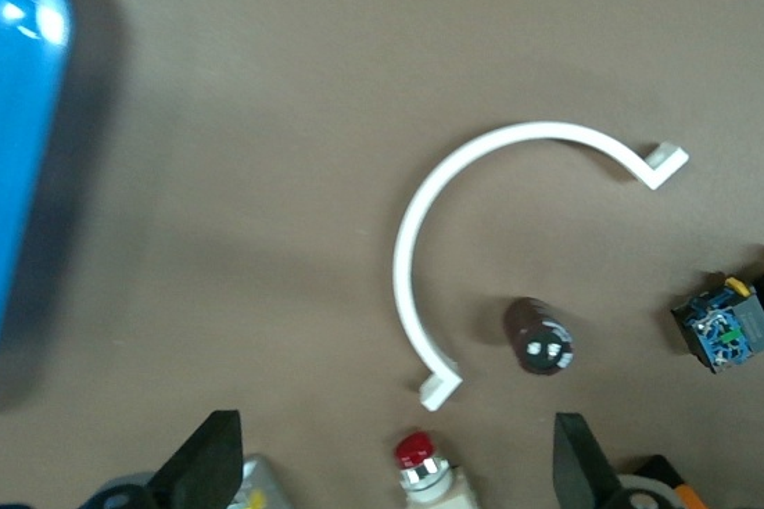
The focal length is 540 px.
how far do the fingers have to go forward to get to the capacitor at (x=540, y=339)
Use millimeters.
Around 108 mm.
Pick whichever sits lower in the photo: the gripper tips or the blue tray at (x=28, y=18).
The gripper tips.
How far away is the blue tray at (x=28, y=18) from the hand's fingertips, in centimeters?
Around 29.6 cm.
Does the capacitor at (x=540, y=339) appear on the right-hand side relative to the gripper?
Yes.
